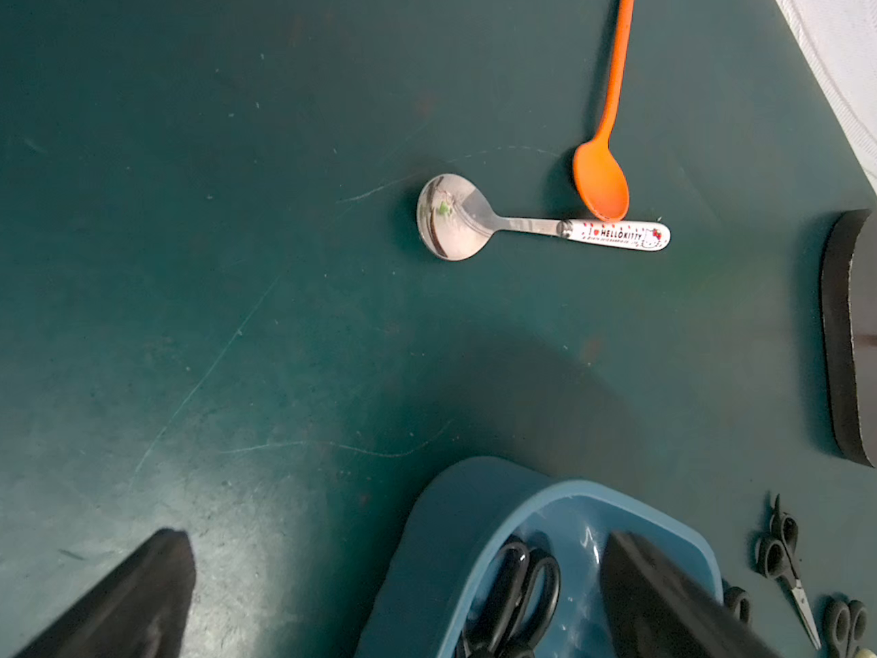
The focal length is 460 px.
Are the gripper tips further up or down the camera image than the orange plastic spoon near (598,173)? The gripper tips are further down in the camera image.
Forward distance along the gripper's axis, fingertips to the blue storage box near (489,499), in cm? Along the gripper's pointing direction, the blue storage box near (489,499) lies ahead of the fingertips by 6.1 cm.
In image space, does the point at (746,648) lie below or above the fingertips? In the frame, the point at (746,648) is below the fingertips.
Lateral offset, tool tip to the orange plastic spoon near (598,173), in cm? Centering the tool tip on the orange plastic spoon near (598,173) calls for a sideways translation of 10.8 cm to the right.
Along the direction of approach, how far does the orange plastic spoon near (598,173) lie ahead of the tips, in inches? The forward distance from the fingertips along the tool axis to the orange plastic spoon near (598,173) is 7.4 in.
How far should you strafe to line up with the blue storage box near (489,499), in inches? The arm's lateral step to align the jaws with the blue storage box near (489,499) is 1.3 in to the right.
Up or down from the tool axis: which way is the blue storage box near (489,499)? In the gripper's own frame, pointing straight at the blue storage box near (489,499) requires the gripper to move down.
